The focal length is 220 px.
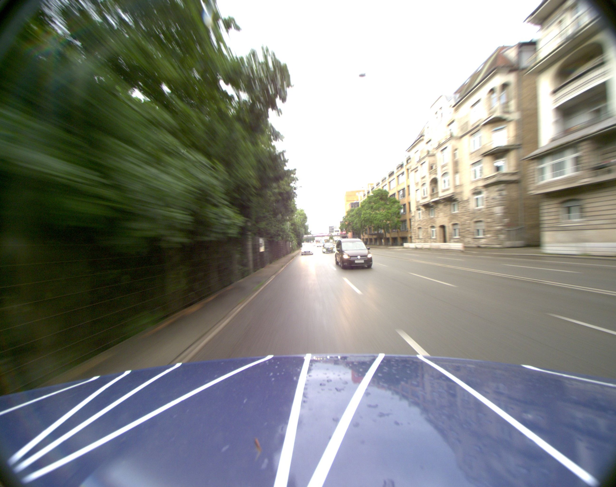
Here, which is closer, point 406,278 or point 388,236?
point 406,278

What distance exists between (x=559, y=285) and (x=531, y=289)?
110 centimetres

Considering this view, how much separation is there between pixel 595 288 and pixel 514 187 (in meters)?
20.9

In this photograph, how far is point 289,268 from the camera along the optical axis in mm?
14894

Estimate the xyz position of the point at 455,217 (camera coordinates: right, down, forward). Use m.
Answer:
(19.39, -3.79, 28.67)

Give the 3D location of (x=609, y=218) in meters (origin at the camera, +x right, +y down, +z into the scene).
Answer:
(19.36, -1.75, 13.96)

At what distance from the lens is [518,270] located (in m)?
9.96

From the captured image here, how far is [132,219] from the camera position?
10.4 ft

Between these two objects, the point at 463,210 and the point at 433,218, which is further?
the point at 433,218

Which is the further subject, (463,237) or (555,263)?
(463,237)

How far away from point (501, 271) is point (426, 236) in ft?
93.8

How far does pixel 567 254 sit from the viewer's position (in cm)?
1414

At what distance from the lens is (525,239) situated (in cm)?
2178

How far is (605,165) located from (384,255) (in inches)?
601

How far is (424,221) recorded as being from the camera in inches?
1439

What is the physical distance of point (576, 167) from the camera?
48.8 ft

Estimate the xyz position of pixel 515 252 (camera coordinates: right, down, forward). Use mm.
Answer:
(17682, 577, 18515)

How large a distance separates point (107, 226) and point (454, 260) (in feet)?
58.5

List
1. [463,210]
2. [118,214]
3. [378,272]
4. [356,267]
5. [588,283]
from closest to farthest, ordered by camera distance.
[118,214] < [588,283] < [378,272] < [356,267] < [463,210]

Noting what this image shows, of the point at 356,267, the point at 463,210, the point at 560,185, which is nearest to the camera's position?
the point at 356,267

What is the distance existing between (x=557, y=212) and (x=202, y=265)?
2514 cm

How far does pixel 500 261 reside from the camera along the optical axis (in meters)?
13.5

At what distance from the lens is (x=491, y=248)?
23.2m
